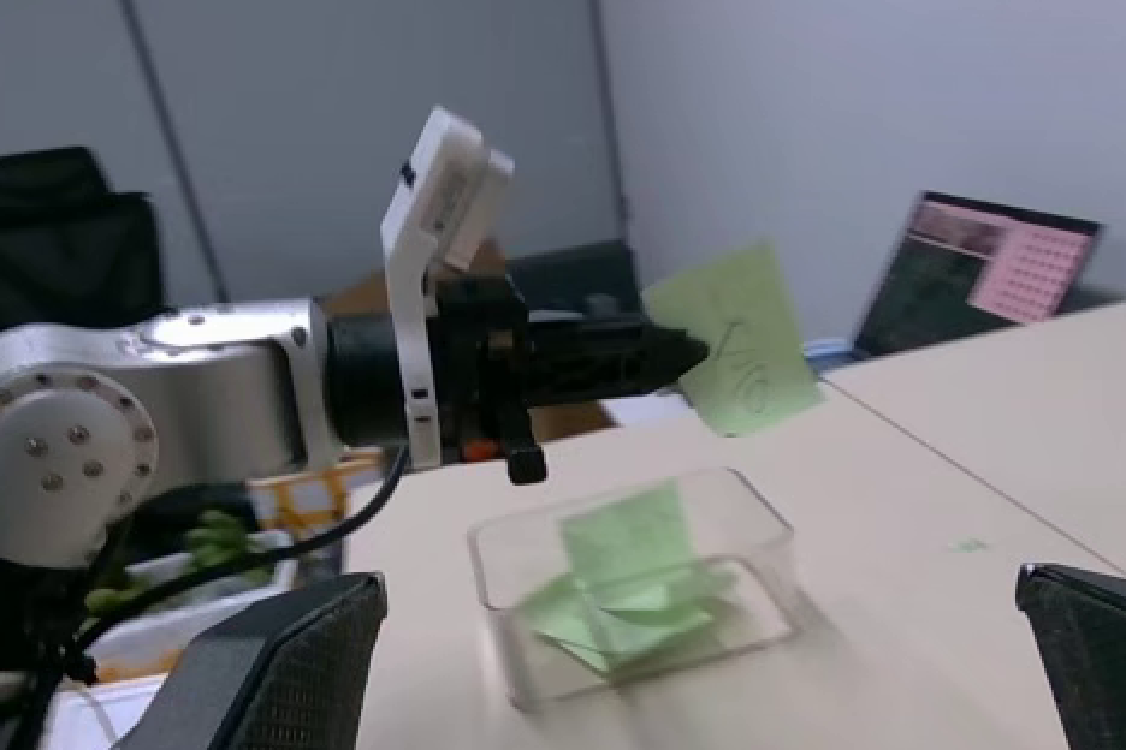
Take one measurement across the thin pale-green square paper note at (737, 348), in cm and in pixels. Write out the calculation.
Real span ≈ 6.9 cm
Edge pixels: (704, 264), (769, 427)
Span in the image = √((769 − 704)² + (427 − 264)²) = 175 px
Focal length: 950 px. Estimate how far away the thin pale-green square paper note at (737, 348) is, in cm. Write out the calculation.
Distance = focal length × real span / span in the image = 950 × 6.9 / 175 = 37.5 cm
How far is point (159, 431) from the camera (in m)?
0.301
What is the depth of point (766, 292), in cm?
35.7
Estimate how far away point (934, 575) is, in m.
0.491
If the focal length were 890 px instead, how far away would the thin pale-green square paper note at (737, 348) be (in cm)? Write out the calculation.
Distance = focal length × real span / span in the image = 890 × 6.9 / 175 = 35.1 cm
